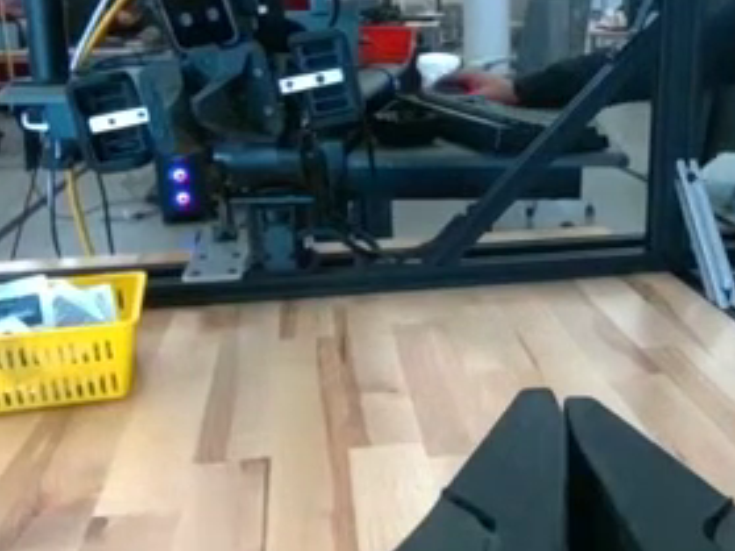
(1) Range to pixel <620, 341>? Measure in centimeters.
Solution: It's roughly 47.5 cm from the lens.
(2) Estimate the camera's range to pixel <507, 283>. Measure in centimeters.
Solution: That's 57.7 cm.
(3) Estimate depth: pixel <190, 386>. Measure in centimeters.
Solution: It's about 46.7 cm away.
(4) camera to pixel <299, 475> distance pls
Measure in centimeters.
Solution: The depth is 38.6 cm.
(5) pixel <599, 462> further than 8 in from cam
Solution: Nope
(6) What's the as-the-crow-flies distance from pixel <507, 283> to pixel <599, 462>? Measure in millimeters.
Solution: ~501 mm
